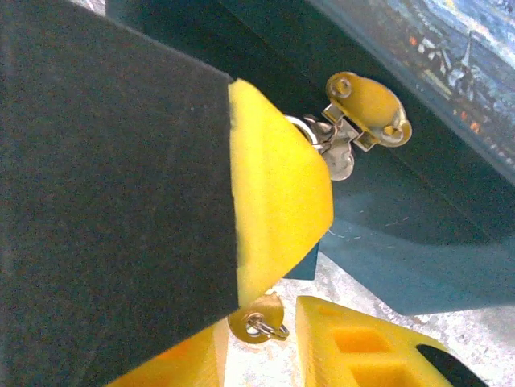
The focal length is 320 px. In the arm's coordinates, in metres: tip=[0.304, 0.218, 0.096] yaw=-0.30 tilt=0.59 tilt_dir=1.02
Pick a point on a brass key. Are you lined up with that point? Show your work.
Brass key: pixel (256, 316)
Going straight down, the gripper lands at: (262, 313)
Gap right in the image ~ -0.004 m
Gap up in the image ~ 0.003 m
Image right, in the arm's axes = (cos(yaw), sin(yaw)) = (cos(-0.30), sin(-0.30)) = (0.955, -0.296)
Image up, in the arm's axes = (-sin(yaw), cos(yaw)) = (0.296, 0.955)
Move = gap right * image right + gap up * image up = -0.004 * (0.955, -0.296) + 0.003 * (0.296, 0.955) = (-0.003, 0.004) m
New position = tip + move = (0.304, 0.218) + (-0.003, 0.004) = (0.301, 0.222) m
Length of the move = sqrt((-0.003)**2 + 0.004**2) = 0.005 m
Lined up (within 0.02 m)? 0.005 < 0.02, so yes
